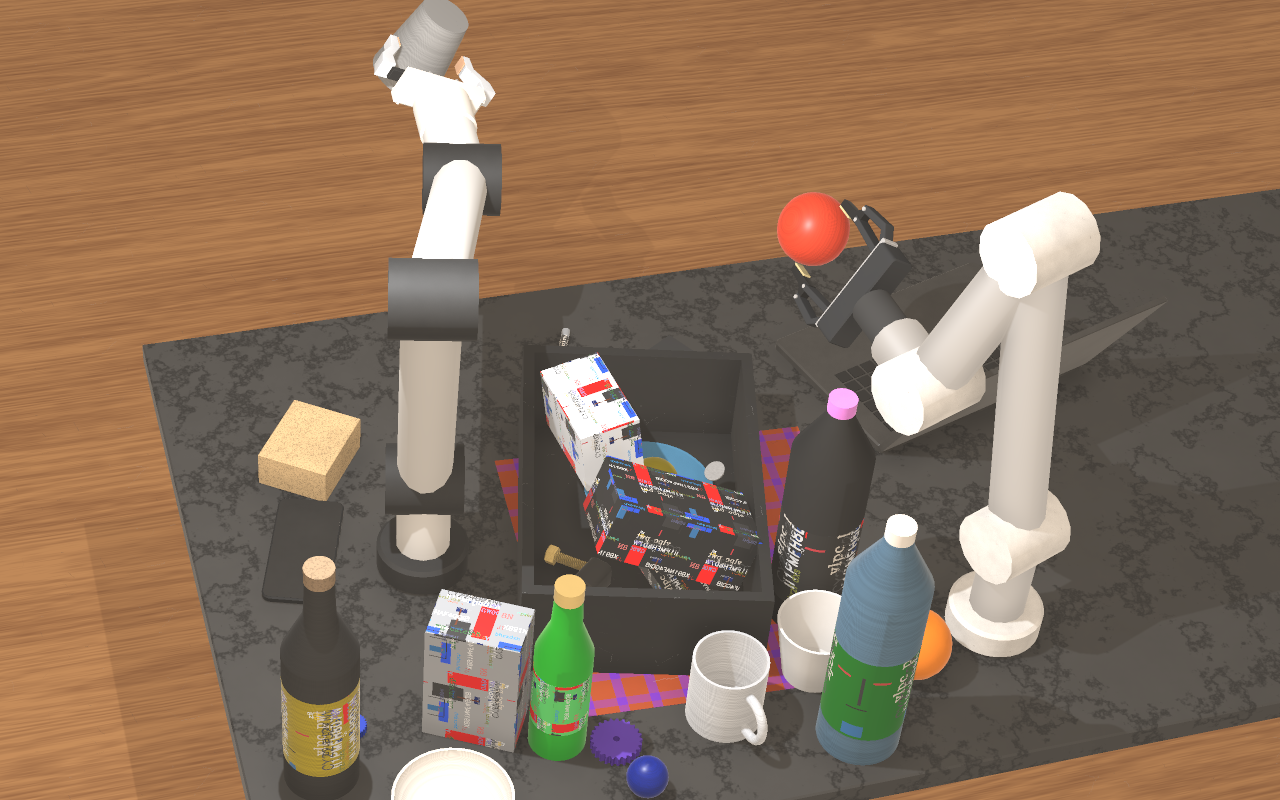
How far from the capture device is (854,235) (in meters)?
4.430

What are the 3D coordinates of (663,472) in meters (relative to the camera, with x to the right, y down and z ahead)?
(0.025, 0.078, 2.663)

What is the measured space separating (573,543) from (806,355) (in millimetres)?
426

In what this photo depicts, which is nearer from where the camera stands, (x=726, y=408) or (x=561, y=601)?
(x=561, y=601)

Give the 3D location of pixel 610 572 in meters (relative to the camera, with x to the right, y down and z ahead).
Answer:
(-0.032, 0.187, 2.695)

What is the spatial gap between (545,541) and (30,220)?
1.853 meters

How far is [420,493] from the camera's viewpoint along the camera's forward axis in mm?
2599

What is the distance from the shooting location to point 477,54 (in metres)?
4.741

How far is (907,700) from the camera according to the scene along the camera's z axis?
253.2cm

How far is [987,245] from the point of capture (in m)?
2.414

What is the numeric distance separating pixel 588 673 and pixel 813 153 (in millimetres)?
2282

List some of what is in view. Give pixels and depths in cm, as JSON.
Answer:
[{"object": "cup", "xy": [807, 637], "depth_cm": 266.6}]

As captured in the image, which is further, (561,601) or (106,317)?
(106,317)

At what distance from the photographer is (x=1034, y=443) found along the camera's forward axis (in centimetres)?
252.2

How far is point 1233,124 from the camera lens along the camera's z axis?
4.768 meters

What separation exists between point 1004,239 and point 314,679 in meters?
0.780

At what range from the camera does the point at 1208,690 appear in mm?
2678

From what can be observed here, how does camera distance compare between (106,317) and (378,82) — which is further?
(378,82)
